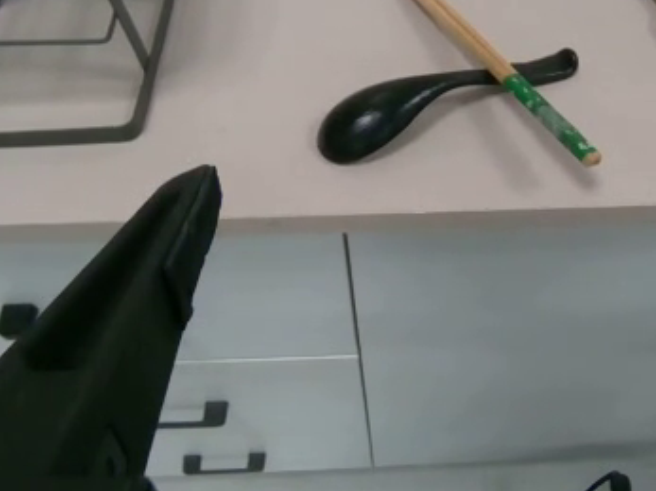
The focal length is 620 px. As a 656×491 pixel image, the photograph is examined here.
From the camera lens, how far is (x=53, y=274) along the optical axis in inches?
16.27

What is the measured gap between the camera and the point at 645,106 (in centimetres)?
33.7

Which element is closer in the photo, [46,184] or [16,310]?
[46,184]

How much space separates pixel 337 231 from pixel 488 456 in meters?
0.637

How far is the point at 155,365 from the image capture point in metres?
0.101

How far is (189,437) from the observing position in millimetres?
734

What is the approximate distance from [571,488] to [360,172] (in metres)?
0.822

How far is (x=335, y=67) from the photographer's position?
0.376 meters

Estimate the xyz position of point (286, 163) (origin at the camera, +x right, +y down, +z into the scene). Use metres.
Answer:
(-0.022, -0.045, 0.336)

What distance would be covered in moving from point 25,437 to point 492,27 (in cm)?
37.9

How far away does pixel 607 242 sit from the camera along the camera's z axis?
13.88 inches

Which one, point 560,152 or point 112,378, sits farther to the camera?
point 560,152

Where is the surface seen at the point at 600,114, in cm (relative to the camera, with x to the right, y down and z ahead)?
(15.7, -7.6, 33.7)

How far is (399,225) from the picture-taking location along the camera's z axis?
1.038 ft

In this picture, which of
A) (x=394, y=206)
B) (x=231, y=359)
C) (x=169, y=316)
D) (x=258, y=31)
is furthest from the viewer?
(x=231, y=359)

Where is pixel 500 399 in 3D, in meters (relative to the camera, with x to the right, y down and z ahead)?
(0.176, 0.158, 0.621)

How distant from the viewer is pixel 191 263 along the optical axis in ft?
0.374

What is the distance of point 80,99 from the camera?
0.380 meters

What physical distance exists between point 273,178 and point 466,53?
149mm

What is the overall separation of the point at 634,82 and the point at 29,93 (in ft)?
1.189

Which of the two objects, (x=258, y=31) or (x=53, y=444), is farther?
(x=258, y=31)

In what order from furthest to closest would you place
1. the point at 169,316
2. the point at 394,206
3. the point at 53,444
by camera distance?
1. the point at 394,206
2. the point at 169,316
3. the point at 53,444

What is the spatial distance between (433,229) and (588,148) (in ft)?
0.286
